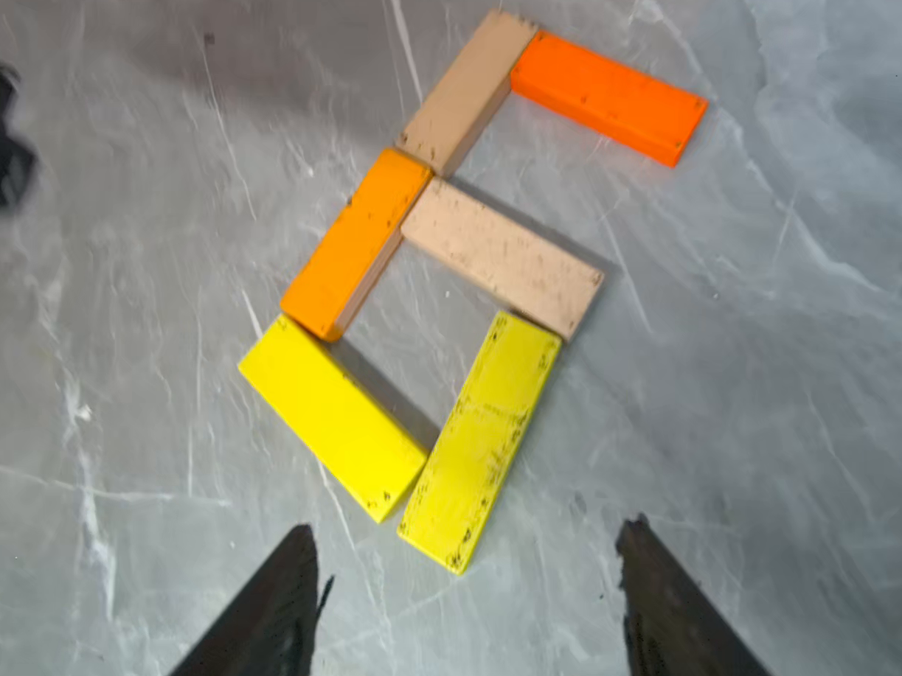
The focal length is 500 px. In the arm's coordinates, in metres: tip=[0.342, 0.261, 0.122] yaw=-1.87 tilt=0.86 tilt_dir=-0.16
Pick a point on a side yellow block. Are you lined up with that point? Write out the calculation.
Side yellow block: at (346, 428)
Spot straight below the gripper: (518, 518)
Gap right in the image ≈ -0.067 m
Gap up in the image ≈ 0.031 m
Image right, in the arm's axes = (cos(yaw), sin(yaw)) = (cos(-1.87), sin(-1.87)) = (-0.295, -0.956)
Image up, in the arm's axes = (-sin(yaw), cos(yaw)) = (0.956, -0.295)
Move = gap right × image right + gap up × image up = -0.067 × (-0.295, -0.956) + 0.031 × (0.956, -0.295) = (0.049, 0.055) m
Target = tip + move = (0.342, 0.261) + (0.049, 0.055) = (0.391, 0.316) m
Distance to move = √(0.049² + 0.055²) = 0.074 m
Lined up (within 0.02 m)? 0.074 ≥ 0.02, so no
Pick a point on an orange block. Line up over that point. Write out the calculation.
Orange block: at (586, 87)
Spot straight below the gripper: (518, 518)
Gap right in the image ≈ 0.039 m
Gap up in the image ≈ 0.174 m
Image right, in the arm's axes = (cos(yaw), sin(yaw)) = (cos(-1.87), sin(-1.87)) = (-0.295, -0.956)
Image up, in the arm's axes = (-sin(yaw), cos(yaw)) = (0.956, -0.295)
Move = gap right × image right + gap up × image up = 0.039 × (-0.295, -0.956) + 0.174 × (0.956, -0.295) = (0.155, -0.089) m
Target = tip + move = (0.342, 0.261) + (0.155, -0.089) = (0.497, 0.172) m
Distance to move = √(0.155² + (-0.089)²) = 0.179 m
Lined up already (within 0.02 m)? 0.179 ≥ 0.02, so no
